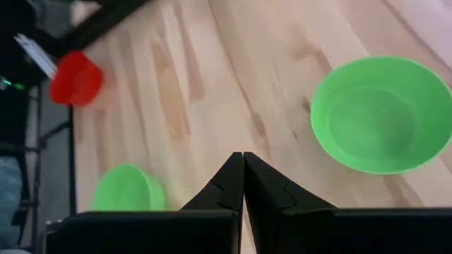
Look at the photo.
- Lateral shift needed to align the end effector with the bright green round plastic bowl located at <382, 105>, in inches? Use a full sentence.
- Seen from the wrist camera, the bright green round plastic bowl located at <382, 105> is offset from the fingertips by 6.6 in right.
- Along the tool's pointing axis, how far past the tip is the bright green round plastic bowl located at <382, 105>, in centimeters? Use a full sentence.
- Along where the gripper points, the separation between its tips and the bright green round plastic bowl located at <382, 105> is 15.4 cm.
